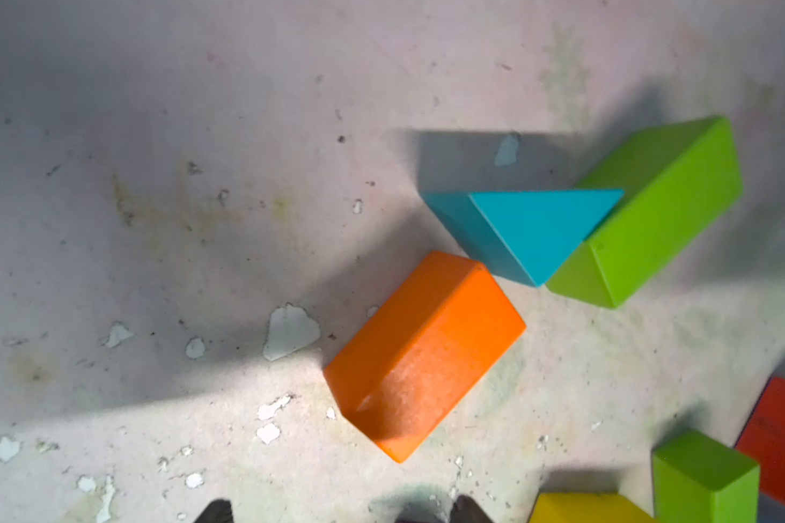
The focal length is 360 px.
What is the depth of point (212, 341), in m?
0.12
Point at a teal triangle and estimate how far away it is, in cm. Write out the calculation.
Position in the image: (538, 226)
Edges: (522, 191), (524, 284)
Size in the image = √((524 - 522)² + (284 - 191)²) = 93 px
Physical size ≈ 2.7 cm
Depth = focal length · physical size / size in the image = 360 · 2.7 / 93 = 10.5 cm
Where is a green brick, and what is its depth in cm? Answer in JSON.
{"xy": [656, 204], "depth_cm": 11.3}
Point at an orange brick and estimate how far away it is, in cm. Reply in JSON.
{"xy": [423, 354], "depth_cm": 10.6}
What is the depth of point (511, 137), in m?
0.13
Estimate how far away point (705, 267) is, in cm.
16.8
